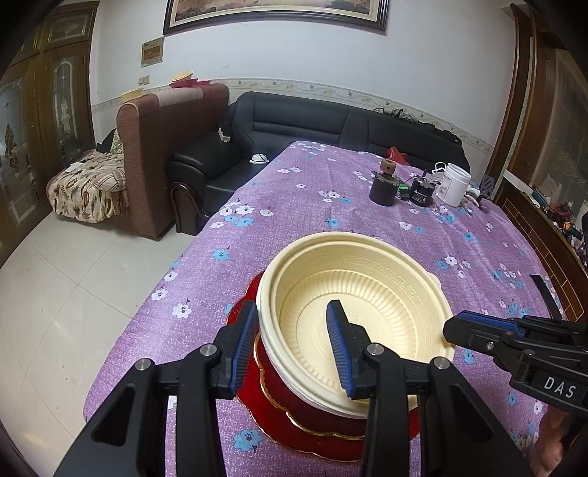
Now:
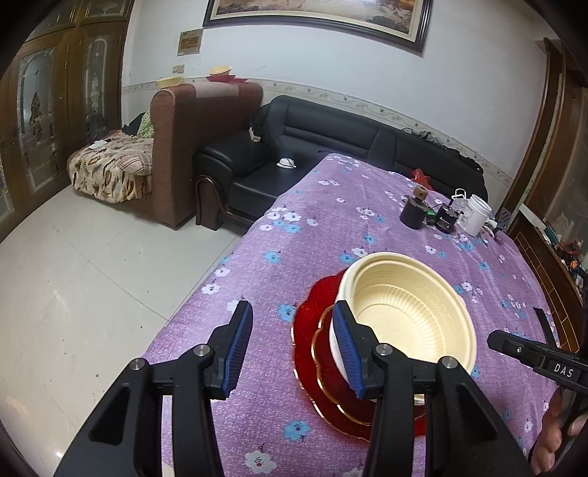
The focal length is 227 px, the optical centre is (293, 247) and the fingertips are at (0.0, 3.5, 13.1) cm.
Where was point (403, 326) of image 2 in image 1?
[366, 315]
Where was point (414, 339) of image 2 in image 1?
[379, 329]
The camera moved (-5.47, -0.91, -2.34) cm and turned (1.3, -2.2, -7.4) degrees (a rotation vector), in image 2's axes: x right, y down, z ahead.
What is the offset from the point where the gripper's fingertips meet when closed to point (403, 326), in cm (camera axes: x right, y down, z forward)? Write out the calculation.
In image 1: (366, 315)
Lens distortion: too large to triangulate
Depth by eye: about 20.8 cm
Right of the camera: about 11.6 cm
Down from the camera: about 8.4 cm
From the fingertips = (right, down, depth) - fingertips = (11.6, 8.4, 20.8) - (0.0, 3.5, 13.1) = (11.6, 4.9, 7.7) cm
Between the fingers? no
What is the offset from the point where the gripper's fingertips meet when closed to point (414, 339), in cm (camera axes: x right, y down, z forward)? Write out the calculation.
In image 1: (379, 329)
Lens distortion: too large to triangulate
Depth by eye: about 19.8 cm
Right of the camera: about 12.7 cm
Down from the camera: about 9.7 cm
From the fingertips = (right, down, depth) - fingertips = (12.7, 9.7, 19.8) - (0.0, 3.5, 13.1) = (12.7, 6.2, 6.7) cm
Between the fingers? no
